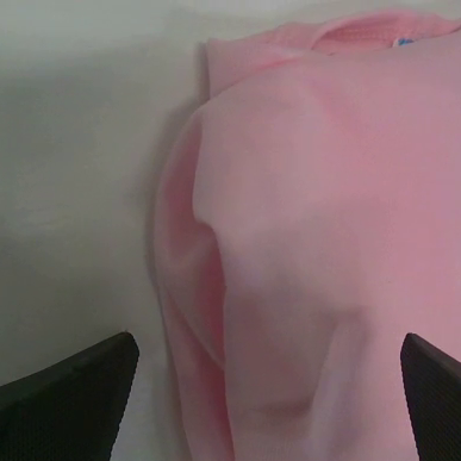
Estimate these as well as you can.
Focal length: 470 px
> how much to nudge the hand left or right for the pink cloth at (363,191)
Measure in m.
Right by 0.030 m.
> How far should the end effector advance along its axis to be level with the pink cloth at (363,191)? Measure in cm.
3.2 cm.
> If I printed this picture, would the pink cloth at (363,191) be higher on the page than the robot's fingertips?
Yes.
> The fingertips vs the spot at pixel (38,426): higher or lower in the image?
Higher.
